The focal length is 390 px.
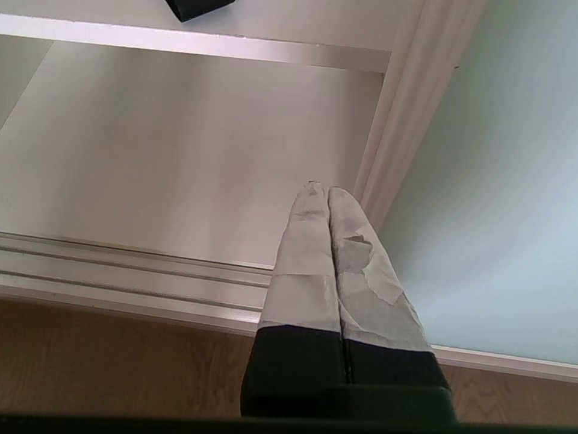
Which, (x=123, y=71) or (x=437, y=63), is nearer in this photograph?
(x=437, y=63)

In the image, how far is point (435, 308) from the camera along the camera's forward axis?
441 mm

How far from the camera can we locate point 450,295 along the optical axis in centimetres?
40.6

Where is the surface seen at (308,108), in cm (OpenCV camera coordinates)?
(3.6, -20.1, 71.4)

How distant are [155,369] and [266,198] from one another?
1.048 feet

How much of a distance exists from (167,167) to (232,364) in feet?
1.131

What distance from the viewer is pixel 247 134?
0.693 meters

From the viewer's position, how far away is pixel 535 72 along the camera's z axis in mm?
158

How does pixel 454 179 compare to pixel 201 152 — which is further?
pixel 201 152

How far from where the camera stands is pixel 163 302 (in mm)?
609

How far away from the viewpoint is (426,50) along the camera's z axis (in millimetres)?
155

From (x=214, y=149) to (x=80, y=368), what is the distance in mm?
415

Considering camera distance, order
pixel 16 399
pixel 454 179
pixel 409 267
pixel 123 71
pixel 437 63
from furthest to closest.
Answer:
1. pixel 123 71
2. pixel 16 399
3. pixel 409 267
4. pixel 454 179
5. pixel 437 63

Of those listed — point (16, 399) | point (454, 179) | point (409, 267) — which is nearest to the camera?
point (454, 179)

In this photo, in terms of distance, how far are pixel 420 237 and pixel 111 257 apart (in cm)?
48.8

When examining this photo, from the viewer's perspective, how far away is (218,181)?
656mm

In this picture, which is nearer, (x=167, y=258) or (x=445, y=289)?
(x=445, y=289)

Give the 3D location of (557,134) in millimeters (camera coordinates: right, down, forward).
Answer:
(131, -40, 187)

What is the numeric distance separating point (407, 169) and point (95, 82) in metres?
0.727

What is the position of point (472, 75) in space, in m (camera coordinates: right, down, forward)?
(0.078, -0.060, 0.163)

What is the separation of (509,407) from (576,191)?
0.485 m

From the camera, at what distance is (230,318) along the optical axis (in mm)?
610

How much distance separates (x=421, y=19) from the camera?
0.150m
